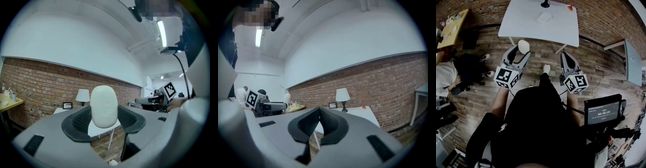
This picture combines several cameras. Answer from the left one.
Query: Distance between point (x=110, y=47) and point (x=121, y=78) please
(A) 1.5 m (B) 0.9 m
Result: (B) 0.9 m
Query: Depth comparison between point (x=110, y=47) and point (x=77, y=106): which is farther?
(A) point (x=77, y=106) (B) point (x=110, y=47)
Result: (B) point (x=110, y=47)
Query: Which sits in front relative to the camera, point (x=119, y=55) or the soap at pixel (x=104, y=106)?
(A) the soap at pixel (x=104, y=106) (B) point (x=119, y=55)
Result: (A) the soap at pixel (x=104, y=106)
